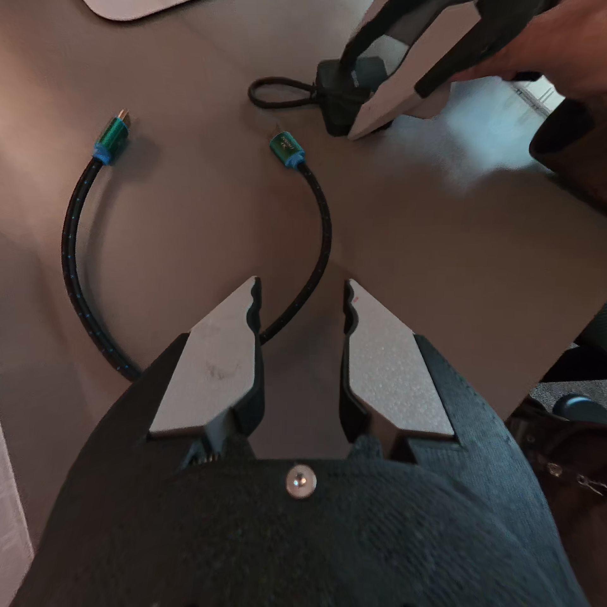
**Estimate how far from the lens the point at (477, 205) is.
A: 15.2 cm
B: 22.1 cm**
B

**Estimate how far from the lens the point at (113, 303) is.
A: 102.7 cm
B: 56.4 cm
C: 31.0 cm
D: 17.0 cm**
D

**Estimate how far from the lens the point at (390, 266) is.
A: 19.8 cm
B: 10.2 cm
C: 38.3 cm
D: 74.2 cm**
A

**Estimate how far from the lens the point at (159, 366) is.
A: 7.9 cm
B: 5.0 cm**
A

**Estimate how far from the lens the point at (294, 62) is.
A: 24.3 cm
B: 14.7 cm**
A

